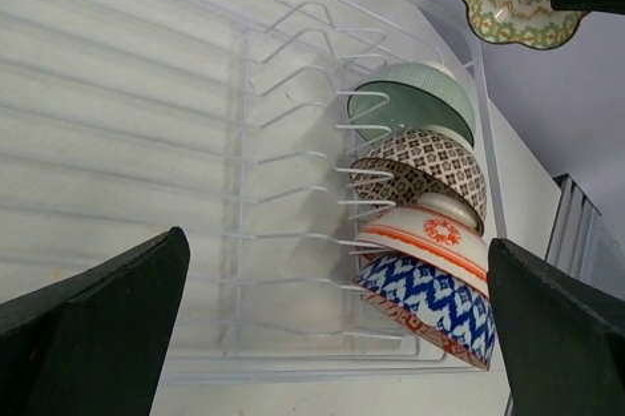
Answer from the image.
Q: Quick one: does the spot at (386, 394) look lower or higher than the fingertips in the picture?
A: lower
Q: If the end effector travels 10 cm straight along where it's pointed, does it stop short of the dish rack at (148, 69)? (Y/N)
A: Y
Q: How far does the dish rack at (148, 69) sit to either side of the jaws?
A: 15.4 cm left
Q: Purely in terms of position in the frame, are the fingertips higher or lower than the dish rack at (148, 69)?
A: lower
